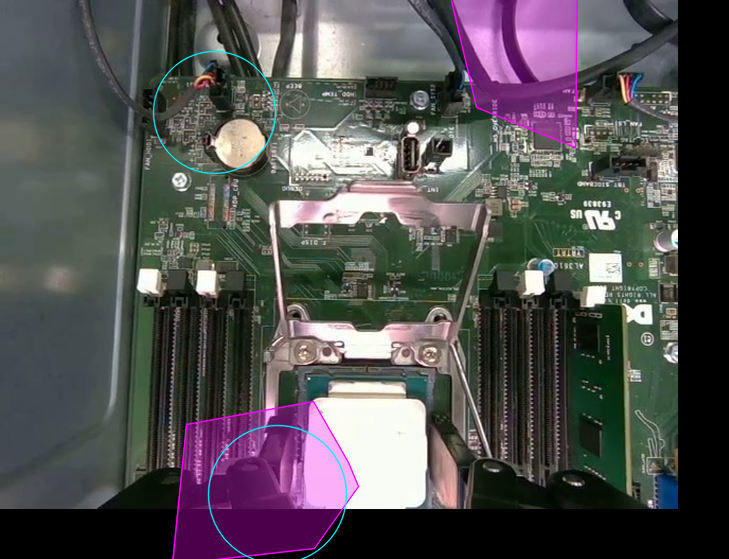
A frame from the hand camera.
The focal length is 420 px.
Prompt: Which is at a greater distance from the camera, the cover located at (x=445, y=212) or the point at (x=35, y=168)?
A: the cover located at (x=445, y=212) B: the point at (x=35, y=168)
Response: A: the cover located at (x=445, y=212)

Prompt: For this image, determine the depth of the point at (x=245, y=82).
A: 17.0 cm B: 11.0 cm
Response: A: 17.0 cm

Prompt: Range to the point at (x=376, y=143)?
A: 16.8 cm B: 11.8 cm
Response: A: 16.8 cm

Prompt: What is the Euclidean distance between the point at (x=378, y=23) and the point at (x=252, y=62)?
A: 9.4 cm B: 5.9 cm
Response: B: 5.9 cm

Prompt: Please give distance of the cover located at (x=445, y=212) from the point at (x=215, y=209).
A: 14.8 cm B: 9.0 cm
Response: B: 9.0 cm

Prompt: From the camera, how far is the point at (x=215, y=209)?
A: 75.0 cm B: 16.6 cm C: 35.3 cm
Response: B: 16.6 cm

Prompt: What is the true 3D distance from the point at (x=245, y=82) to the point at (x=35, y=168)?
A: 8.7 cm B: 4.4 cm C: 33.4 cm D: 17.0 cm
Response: A: 8.7 cm

